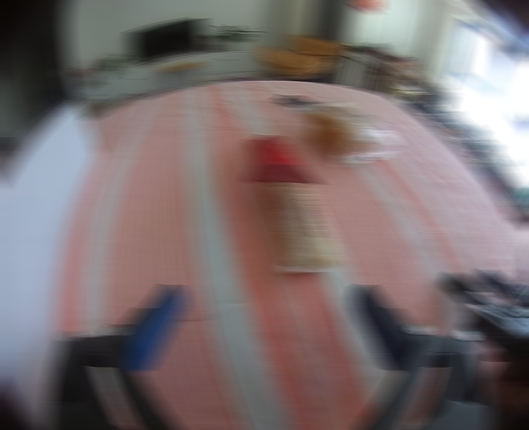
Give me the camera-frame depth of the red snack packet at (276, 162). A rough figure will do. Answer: 14 cm
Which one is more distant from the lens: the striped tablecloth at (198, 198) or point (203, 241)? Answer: the striped tablecloth at (198, 198)
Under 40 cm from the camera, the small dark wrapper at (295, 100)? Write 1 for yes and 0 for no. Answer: 1
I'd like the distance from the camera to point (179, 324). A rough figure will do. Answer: 11 cm
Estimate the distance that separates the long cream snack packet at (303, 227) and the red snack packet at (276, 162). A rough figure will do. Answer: 5 cm
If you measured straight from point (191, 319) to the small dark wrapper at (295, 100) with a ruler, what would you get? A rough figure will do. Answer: 36 cm
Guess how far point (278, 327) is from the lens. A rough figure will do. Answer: 12 cm
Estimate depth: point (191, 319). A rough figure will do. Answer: 12 cm
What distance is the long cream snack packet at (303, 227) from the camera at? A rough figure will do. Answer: 14 cm
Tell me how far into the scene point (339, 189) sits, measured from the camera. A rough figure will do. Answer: 20 cm
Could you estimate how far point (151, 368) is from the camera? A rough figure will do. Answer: 9 cm
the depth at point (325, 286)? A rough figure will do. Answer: 14 cm
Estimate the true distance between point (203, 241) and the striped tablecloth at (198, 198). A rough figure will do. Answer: 5 cm
